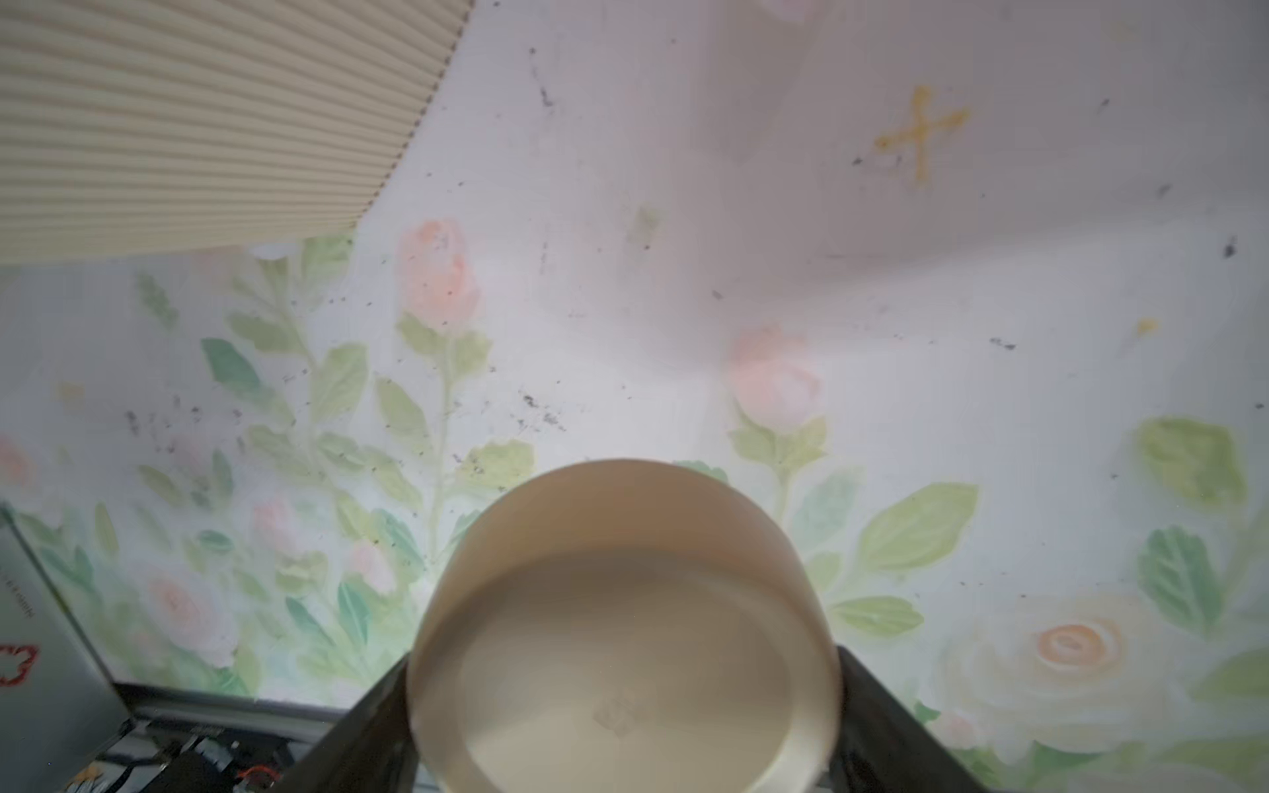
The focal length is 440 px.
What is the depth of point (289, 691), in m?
0.37
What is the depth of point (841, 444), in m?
0.19
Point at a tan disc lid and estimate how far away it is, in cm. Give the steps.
Position in the image: (622, 651)
Edges: (420, 626), (827, 626)
Apparent size = 827 - 420 = 407 px
Actual size ≈ 6.6 cm
Depth = focal length * actual size / apparent size = 440 * 6.6 / 407 = 7.1 cm
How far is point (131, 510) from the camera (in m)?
0.34
